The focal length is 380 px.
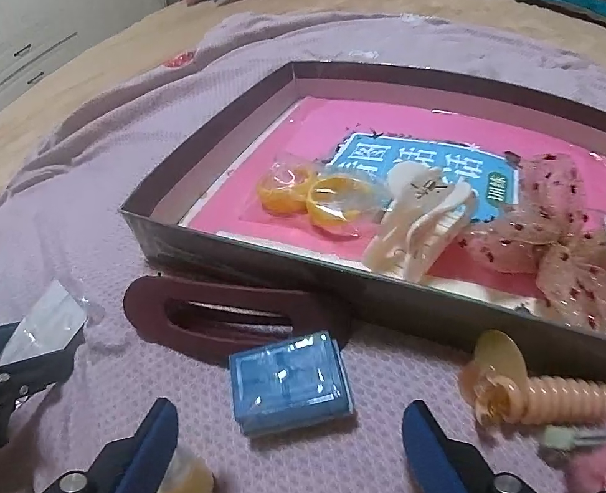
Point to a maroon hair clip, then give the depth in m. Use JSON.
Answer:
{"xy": [231, 315], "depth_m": 0.165}

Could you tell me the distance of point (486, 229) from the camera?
0.160m

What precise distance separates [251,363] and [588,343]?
0.130 meters

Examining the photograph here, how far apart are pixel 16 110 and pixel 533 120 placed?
3.705 feet

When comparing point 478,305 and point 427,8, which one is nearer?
point 478,305

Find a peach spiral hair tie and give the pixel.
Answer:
[562,399]

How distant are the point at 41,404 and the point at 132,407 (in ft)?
0.214

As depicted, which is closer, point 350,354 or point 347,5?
point 350,354

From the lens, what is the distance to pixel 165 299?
0.168 metres

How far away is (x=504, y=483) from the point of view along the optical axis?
64 mm

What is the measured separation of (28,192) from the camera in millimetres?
348

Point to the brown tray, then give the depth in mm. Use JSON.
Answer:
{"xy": [294, 268], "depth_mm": 156}

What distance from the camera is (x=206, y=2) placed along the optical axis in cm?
126.4

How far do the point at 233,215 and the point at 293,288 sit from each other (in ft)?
0.283

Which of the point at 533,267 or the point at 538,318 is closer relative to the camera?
the point at 538,318

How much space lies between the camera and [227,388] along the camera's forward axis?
15.6cm

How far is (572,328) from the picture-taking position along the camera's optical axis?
11.0 centimetres

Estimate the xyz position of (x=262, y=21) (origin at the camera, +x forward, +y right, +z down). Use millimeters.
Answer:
(570, -64, -388)

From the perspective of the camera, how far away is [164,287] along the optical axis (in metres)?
0.169

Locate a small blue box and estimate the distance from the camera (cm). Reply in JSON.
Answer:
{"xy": [291, 386], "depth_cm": 13.0}

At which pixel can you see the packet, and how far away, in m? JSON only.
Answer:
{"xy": [51, 318], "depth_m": 0.190}

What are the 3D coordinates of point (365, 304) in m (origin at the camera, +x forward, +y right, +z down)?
(0.156, 0.026, 0.024)
